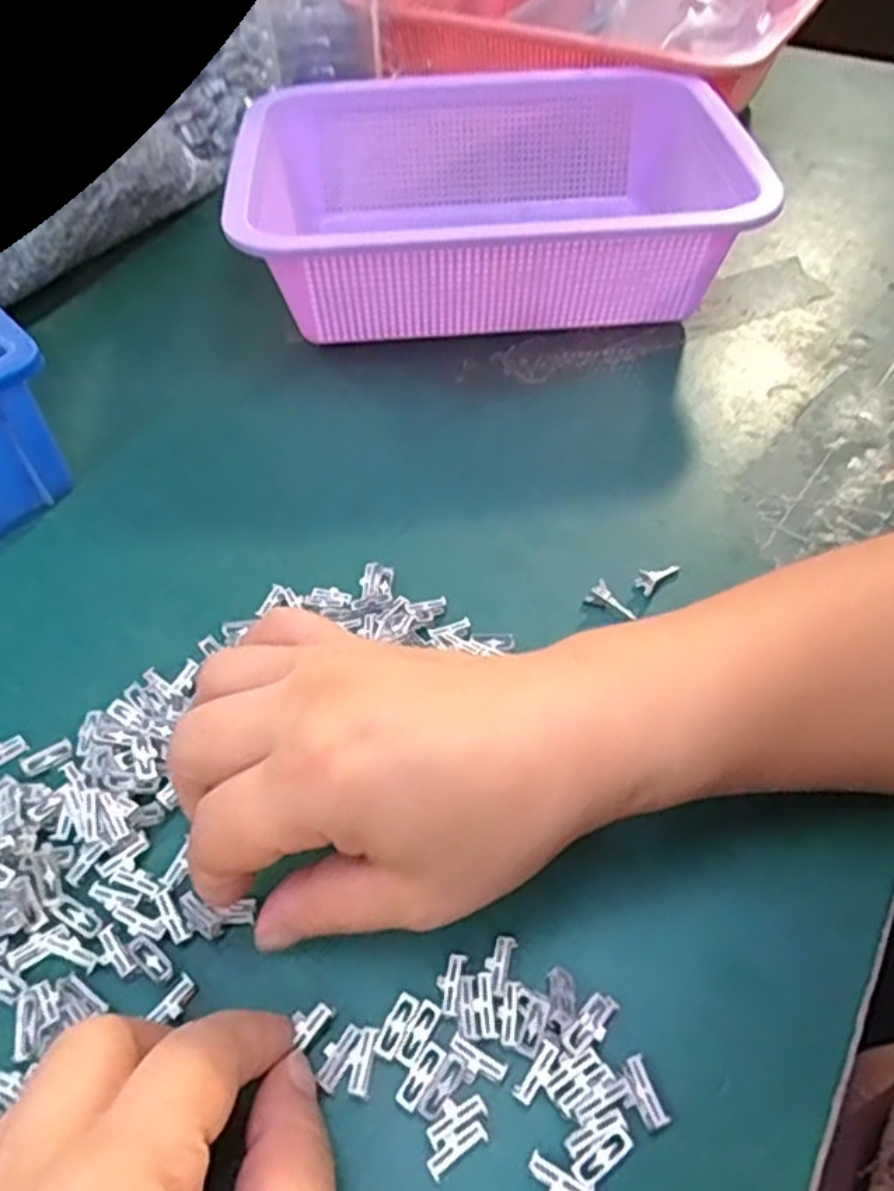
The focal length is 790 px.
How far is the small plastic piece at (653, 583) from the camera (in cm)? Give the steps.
Endpoints: (642, 596), (678, 565)
Actual size ≈ 1.9 cm
Apparent size = √((678 - 642)² + (596 - 565)²) = 48 px
Distance from the camera = focal length · actual size / apparent size = 790 · 1.9 / 48 = 31.3 cm
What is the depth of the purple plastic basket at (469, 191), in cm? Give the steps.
Endpoints: (219, 222), (781, 184)
Actual size ≈ 31.5 cm
Apparent size = √((781 - 219)² + (222 - 184)²) = 563 px
Distance from the camera = focal length · actual size / apparent size = 790 · 31.5 / 563 = 44.2 cm
